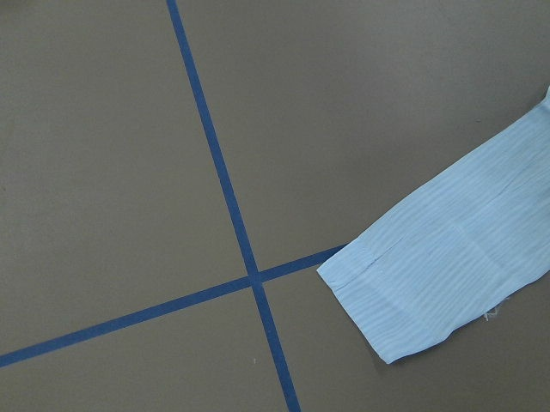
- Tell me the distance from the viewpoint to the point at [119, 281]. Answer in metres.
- 0.364 m.
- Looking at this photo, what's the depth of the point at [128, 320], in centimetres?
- 35.5 cm.
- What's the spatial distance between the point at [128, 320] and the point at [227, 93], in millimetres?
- 238 mm.
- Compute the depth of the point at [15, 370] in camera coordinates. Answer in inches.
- 13.6 in.
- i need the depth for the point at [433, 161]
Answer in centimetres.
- 38.6 cm.
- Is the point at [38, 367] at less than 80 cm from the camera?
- Yes.
